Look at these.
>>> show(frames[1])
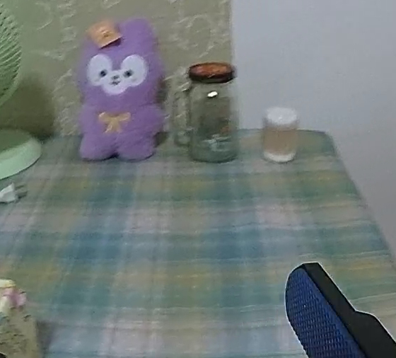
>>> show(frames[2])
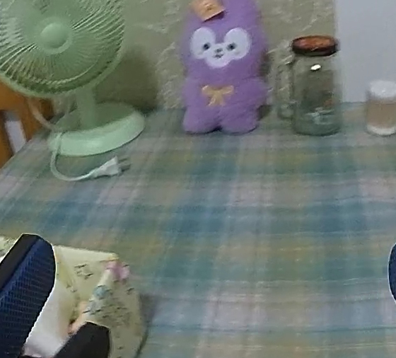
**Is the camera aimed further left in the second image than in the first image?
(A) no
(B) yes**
(B)

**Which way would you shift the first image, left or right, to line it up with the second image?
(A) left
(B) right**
(B)

